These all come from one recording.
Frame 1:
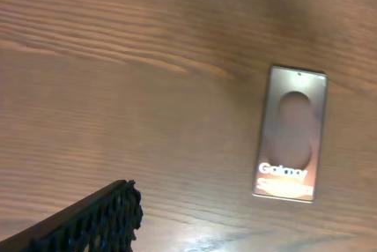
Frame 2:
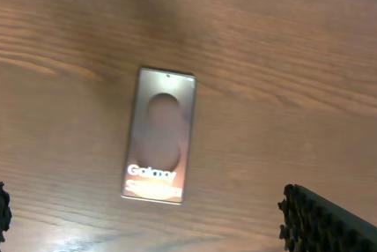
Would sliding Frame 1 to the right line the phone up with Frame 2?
no
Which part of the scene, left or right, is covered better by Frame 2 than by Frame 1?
right
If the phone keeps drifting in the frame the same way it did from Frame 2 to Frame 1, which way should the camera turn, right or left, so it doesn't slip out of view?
right
